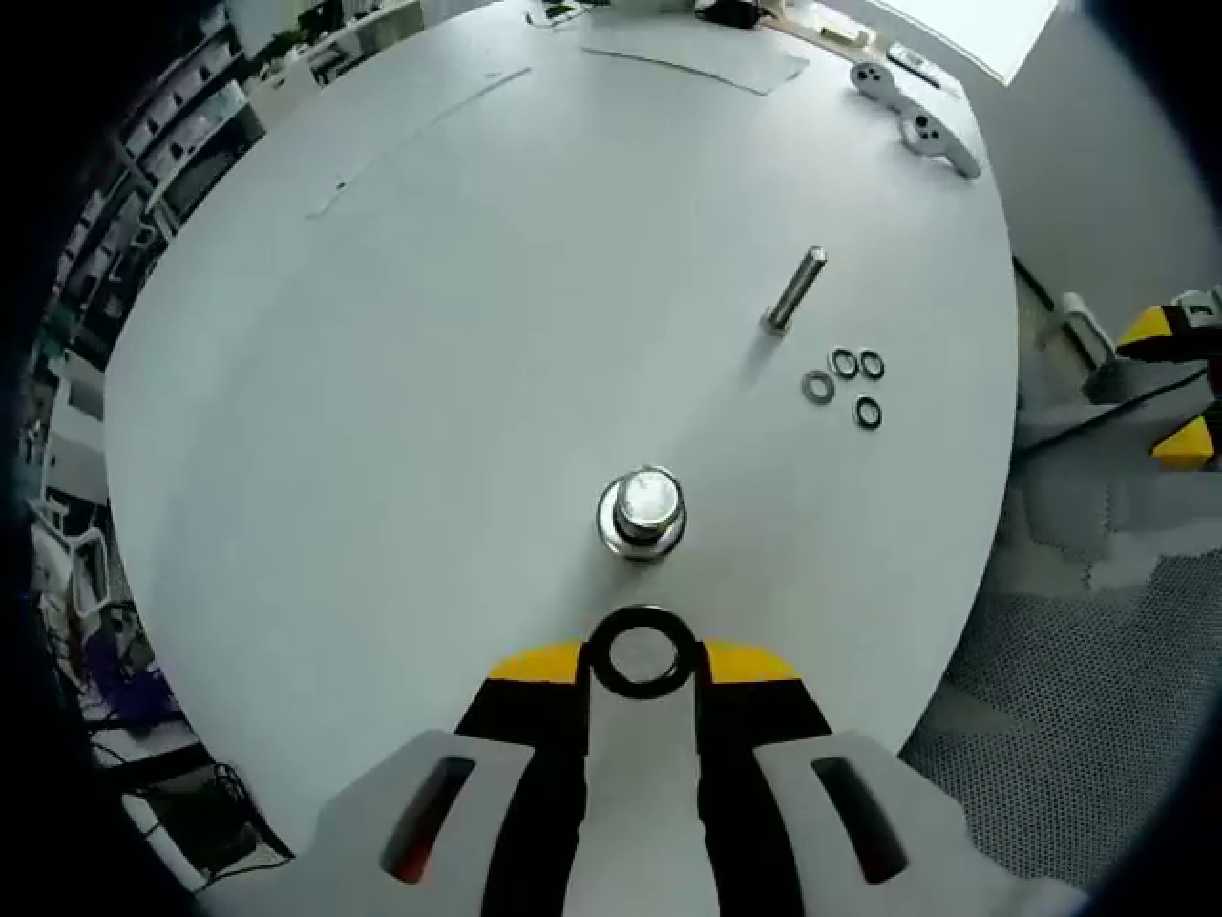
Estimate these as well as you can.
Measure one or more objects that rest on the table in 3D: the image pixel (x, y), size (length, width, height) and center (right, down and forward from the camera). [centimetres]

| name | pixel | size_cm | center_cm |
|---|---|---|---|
| silver metal bolt | [778, 319] | [1.3, 1.0, 6.2] | [8.6, -7.8, 16.9] |

